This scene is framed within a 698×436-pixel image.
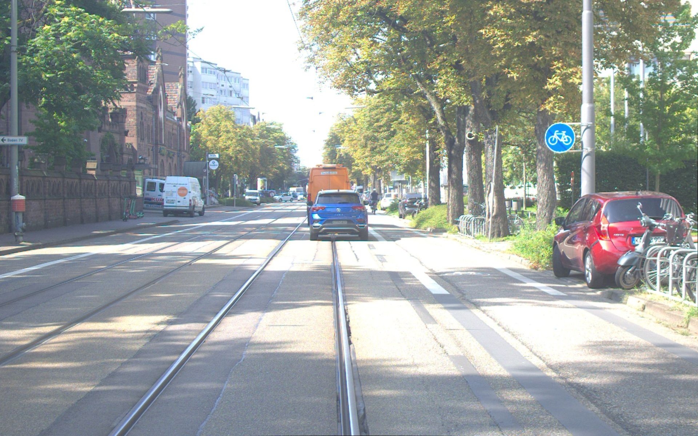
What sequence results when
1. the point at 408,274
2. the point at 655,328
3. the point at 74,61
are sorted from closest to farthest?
the point at 655,328, the point at 408,274, the point at 74,61

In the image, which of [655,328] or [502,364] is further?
[655,328]

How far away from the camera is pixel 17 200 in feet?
138

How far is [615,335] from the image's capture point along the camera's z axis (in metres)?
13.1

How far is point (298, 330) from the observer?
516 inches

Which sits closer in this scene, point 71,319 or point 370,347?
point 370,347

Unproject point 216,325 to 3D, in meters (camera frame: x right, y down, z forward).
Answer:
(-1.47, 1.26, 14.03)

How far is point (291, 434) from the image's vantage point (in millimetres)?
7729

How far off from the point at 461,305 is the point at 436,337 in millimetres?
3819

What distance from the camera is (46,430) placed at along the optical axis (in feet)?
25.8

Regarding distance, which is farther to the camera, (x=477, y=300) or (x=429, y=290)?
(x=429, y=290)

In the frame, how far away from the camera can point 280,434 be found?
769cm

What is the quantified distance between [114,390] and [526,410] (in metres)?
3.09

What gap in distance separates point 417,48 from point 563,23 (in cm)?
2393

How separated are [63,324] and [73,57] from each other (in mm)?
34478

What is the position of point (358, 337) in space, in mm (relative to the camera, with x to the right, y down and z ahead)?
(123, 1271, 12857)

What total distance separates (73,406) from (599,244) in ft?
41.6

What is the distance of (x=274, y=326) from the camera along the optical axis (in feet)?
44.9

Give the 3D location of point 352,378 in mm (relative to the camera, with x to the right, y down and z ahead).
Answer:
(49, 1322, 10045)

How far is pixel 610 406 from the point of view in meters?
8.99

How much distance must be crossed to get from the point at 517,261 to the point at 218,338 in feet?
47.6

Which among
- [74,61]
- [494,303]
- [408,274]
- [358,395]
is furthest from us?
[74,61]

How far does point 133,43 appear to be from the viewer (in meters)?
47.1
